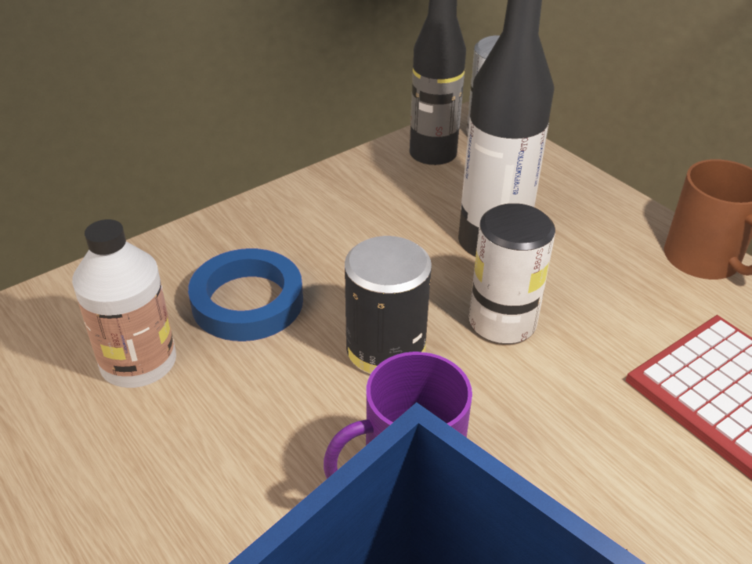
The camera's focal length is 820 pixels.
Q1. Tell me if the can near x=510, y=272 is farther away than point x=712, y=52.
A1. No

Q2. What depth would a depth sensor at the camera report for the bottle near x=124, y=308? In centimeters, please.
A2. 66.9

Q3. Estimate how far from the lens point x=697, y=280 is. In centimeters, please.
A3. 84.7

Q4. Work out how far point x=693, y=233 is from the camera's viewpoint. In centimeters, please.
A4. 82.5

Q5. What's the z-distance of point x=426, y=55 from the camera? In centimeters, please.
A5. 91.5

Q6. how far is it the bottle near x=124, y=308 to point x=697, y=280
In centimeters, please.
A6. 56.8

